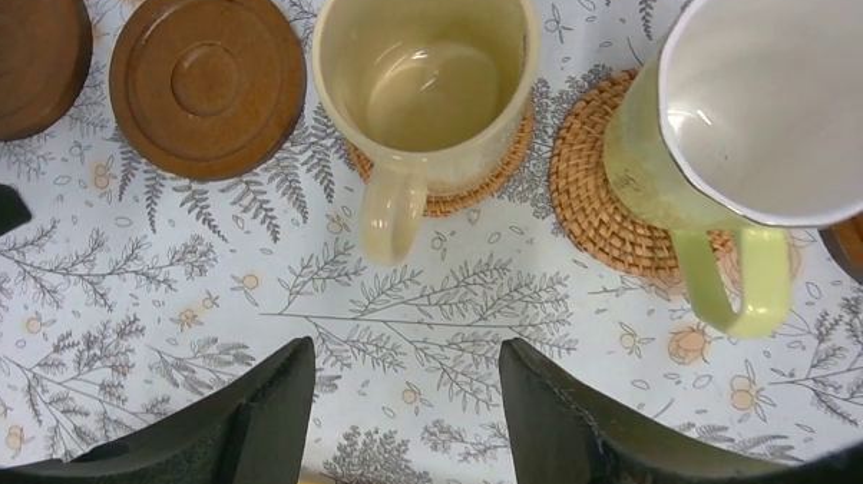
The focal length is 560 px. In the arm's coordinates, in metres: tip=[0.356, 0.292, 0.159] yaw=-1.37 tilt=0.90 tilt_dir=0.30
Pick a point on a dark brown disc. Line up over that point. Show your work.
Dark brown disc: pixel (208, 62)
Spot straight below the gripper: (443, 324)
Offset right in the picture ≈ -0.127 m
Offset up in the picture ≈ 0.142 m
Picture right, in the arm's axes = (cos(yaw), sin(yaw)) = (cos(-1.37), sin(-1.37)) = (0.199, -0.980)
Picture up, in the arm's axes = (-sin(yaw), cos(yaw)) = (0.980, 0.199)
Move = offset right × picture right + offset up × picture up = -0.127 × (0.199, -0.980) + 0.142 × (0.980, 0.199) = (0.114, 0.153) m
Goal = tip + move = (0.356, 0.292) + (0.114, 0.153) = (0.470, 0.445) m
Distance to move = √(0.114² + 0.153²) = 0.191 m
Lined up before moving (within 0.02 m)? 0.191 ≥ 0.02, so no
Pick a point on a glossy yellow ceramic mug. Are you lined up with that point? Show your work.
Glossy yellow ceramic mug: pixel (425, 46)
Spot straight below the gripper: (443, 324)
Offset right in the picture ≈ -0.008 m
Offset up in the picture ≈ 0.137 m
Picture right, in the arm's axes = (cos(yaw), sin(yaw)) = (cos(-1.37), sin(-1.37)) = (0.199, -0.980)
Picture up, in the arm's axes = (-sin(yaw), cos(yaw)) = (0.980, 0.199)
Move = offset right × picture right + offset up × picture up = -0.008 × (0.199, -0.980) + 0.137 × (0.980, 0.199) = (0.133, 0.035) m
Goal = tip + move = (0.356, 0.292) + (0.133, 0.035) = (0.489, 0.327) m
Distance to move = √(0.133² + 0.035²) = 0.138 m
Lined up (within 0.02 m)? 0.138 ≥ 0.02, so no
